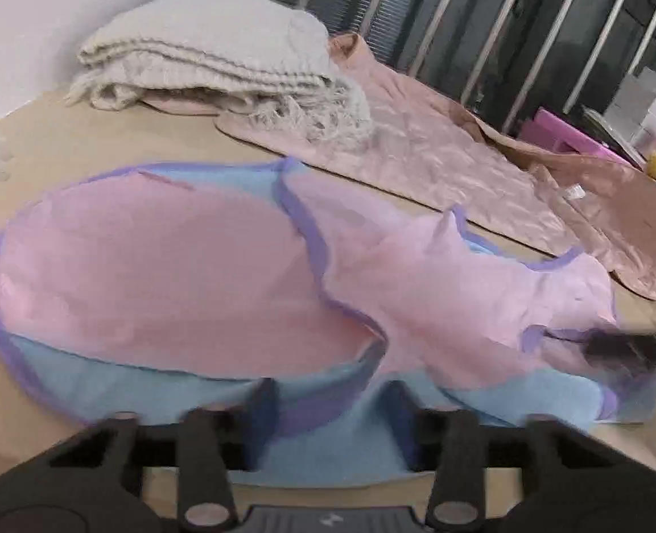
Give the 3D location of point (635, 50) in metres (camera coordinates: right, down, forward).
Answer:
(0.778, -0.564, 0.773)

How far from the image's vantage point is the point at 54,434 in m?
0.124

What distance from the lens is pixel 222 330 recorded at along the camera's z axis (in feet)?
0.632

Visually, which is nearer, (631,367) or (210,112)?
(631,367)

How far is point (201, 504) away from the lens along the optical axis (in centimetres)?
5.9

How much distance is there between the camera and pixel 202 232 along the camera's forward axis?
250mm

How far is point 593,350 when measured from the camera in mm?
241

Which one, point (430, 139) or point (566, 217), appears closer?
point (566, 217)

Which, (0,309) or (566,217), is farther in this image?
(566,217)

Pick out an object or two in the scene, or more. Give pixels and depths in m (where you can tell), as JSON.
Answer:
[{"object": "folded cream knit blanket", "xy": [221, 54], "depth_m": 0.396}, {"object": "metal railing", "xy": [558, 20], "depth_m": 0.740}, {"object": "peach quilted jacket", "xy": [425, 151]}, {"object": "pink garment", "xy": [152, 270], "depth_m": 0.209}]

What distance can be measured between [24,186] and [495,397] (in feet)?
1.036

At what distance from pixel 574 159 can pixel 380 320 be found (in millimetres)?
647

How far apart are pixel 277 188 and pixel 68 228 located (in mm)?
160

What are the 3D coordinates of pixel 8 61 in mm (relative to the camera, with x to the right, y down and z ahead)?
(-294, -195, 277)

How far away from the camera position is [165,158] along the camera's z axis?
0.322 meters

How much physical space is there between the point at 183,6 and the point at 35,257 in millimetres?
395

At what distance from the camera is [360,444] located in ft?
0.493

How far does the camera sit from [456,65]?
84.8 centimetres
